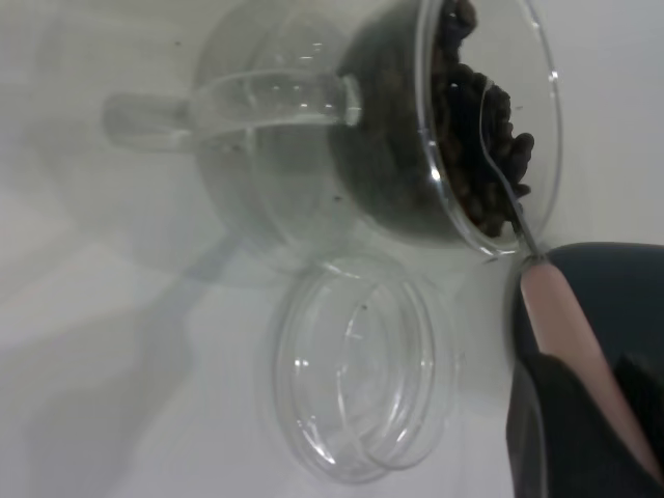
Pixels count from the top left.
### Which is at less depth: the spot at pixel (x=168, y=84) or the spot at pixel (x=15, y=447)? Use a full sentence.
Of the spot at pixel (x=168, y=84) and the spot at pixel (x=15, y=447), the lower depth value goes to the spot at pixel (x=15, y=447).

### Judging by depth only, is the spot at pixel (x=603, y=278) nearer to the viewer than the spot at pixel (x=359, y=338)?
no

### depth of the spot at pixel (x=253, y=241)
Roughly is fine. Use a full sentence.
Along the camera's viewing axis, the spot at pixel (x=253, y=241) is 9 inches out.

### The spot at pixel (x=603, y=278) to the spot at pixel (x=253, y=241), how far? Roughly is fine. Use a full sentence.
The vector from the spot at pixel (x=603, y=278) to the spot at pixel (x=253, y=241) has a length of 8 inches.

